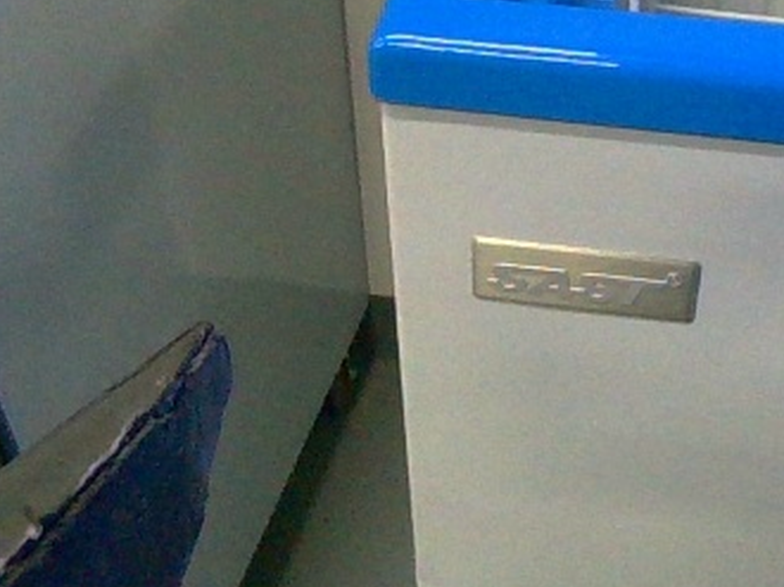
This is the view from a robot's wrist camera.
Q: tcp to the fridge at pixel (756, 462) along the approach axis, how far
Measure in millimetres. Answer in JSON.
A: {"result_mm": 159}
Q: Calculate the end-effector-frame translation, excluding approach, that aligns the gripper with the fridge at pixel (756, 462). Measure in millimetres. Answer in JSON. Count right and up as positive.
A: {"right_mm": 75, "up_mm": -188}
